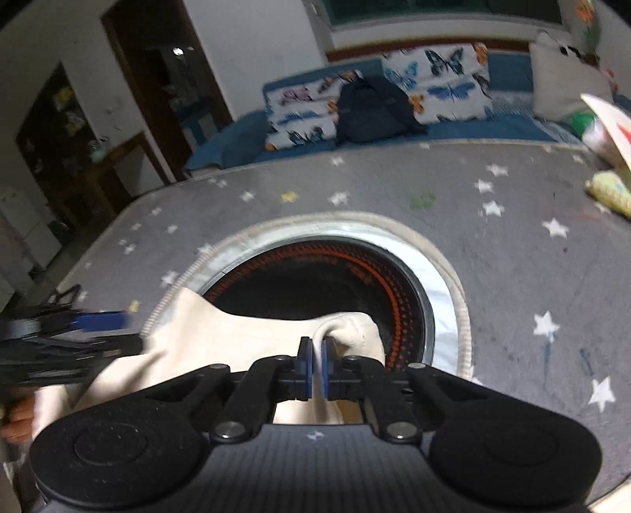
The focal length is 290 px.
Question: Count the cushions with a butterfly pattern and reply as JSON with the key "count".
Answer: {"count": 2}

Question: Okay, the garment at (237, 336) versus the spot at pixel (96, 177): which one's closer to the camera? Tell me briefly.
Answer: The garment at (237, 336) is the nearer one.

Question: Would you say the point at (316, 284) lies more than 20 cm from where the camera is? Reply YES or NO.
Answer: YES.

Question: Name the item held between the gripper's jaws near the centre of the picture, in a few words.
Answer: A cream-coloured cloth

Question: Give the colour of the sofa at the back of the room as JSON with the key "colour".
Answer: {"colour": "blue"}

